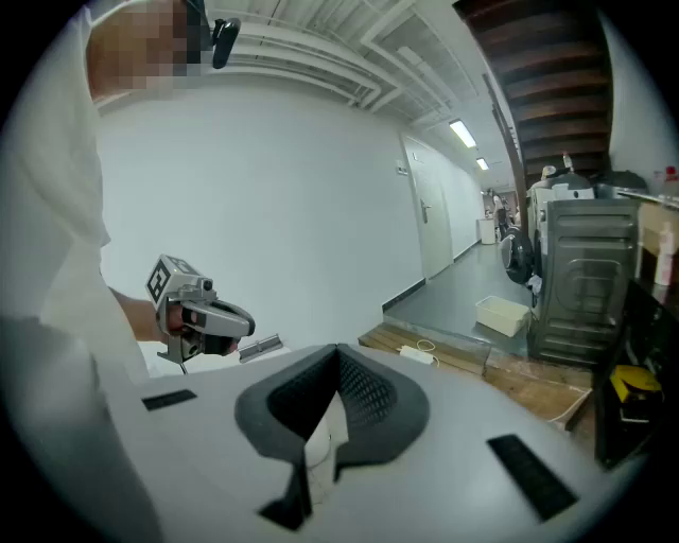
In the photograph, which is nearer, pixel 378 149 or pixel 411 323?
pixel 411 323

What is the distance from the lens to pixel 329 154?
3.857 feet

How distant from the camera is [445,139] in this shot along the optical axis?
8.496 ft

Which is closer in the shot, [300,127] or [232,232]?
[232,232]

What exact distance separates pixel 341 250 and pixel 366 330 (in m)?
0.796

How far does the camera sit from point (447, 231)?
2444 millimetres

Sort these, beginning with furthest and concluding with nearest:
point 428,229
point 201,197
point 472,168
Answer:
point 472,168 > point 428,229 > point 201,197

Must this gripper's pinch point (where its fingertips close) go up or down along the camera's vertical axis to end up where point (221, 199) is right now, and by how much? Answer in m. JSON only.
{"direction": "up", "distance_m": 0.472}

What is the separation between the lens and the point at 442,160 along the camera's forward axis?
249.1 cm

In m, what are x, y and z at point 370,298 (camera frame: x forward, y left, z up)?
(1.476, -0.289, -0.279)

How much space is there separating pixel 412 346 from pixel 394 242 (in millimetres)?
1025

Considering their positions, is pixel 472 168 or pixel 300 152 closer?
pixel 300 152

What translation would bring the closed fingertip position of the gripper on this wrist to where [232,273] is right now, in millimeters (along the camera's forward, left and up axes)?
(762, 643, 28)

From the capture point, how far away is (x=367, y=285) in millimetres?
1447

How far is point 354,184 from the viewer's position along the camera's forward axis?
52.22 inches

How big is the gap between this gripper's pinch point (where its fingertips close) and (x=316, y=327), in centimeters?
116.4

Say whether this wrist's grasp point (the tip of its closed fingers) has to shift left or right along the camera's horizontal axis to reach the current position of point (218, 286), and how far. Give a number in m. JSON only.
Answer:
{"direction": "left", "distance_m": 0.722}

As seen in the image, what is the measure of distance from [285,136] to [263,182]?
44.3cm

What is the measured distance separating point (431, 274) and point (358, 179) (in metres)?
1.665

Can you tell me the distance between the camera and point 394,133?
5.418 ft

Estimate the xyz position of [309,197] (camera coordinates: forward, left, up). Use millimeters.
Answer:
(1110, 226, 524)

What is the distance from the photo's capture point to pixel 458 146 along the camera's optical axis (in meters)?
2.815

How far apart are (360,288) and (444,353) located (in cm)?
83.9

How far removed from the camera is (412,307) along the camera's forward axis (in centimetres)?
155.2

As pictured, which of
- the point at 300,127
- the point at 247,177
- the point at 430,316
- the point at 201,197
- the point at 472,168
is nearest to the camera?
the point at 201,197

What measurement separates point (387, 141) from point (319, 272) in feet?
5.735

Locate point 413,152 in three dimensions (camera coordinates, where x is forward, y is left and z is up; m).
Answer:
(1.882, -1.049, 1.676)
